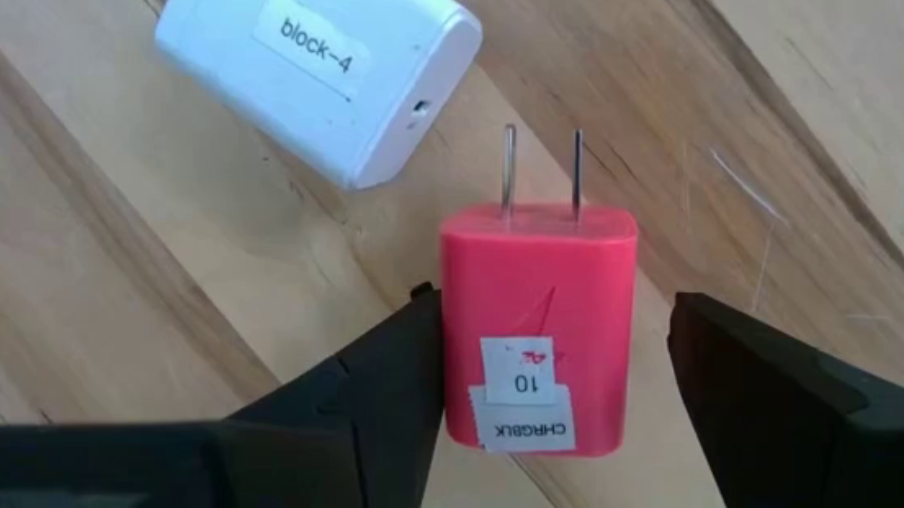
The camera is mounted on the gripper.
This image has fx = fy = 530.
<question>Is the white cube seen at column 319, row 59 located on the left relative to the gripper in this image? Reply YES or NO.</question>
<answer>YES</answer>
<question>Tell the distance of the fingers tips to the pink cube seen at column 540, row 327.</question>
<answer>2.3 cm</answer>
